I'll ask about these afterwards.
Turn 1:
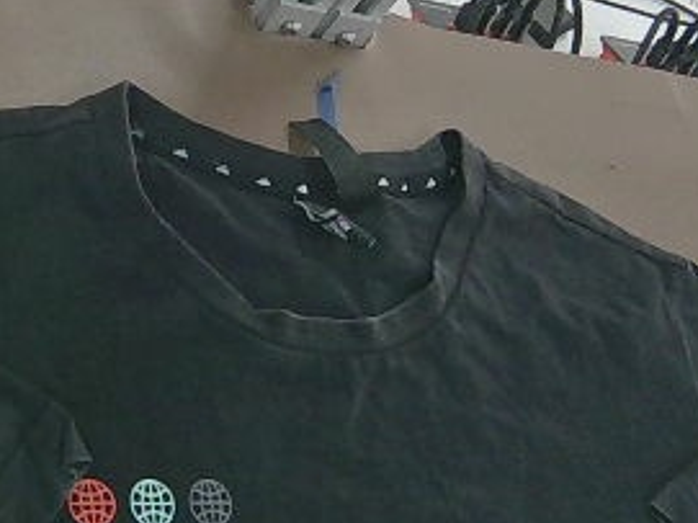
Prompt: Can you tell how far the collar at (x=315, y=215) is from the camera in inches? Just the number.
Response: 21.1

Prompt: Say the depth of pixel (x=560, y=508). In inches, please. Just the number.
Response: 21.0

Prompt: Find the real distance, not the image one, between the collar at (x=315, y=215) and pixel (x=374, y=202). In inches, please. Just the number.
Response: 1.4

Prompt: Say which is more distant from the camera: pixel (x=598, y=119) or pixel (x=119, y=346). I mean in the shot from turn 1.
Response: pixel (x=598, y=119)

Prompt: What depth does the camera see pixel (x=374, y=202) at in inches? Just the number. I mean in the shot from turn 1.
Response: 22.0

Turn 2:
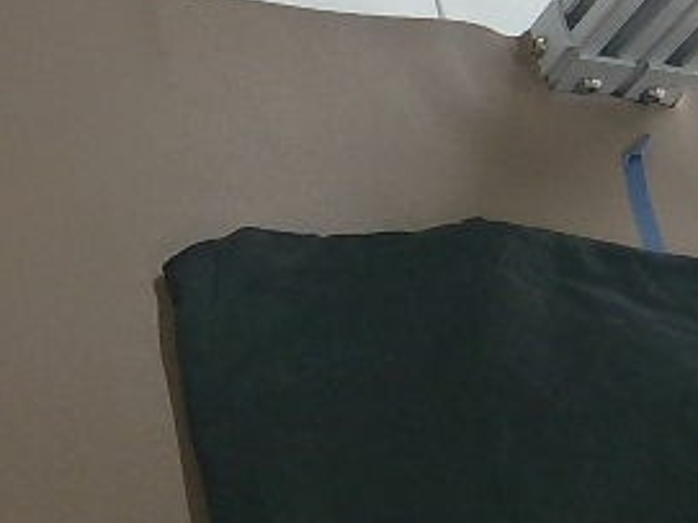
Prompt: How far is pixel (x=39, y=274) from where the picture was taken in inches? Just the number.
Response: 14.7

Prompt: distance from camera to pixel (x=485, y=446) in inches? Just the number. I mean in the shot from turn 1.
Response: 20.7

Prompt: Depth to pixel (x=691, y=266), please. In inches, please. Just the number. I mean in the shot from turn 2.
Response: 19.0

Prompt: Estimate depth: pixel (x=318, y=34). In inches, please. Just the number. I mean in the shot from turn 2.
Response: 18.8

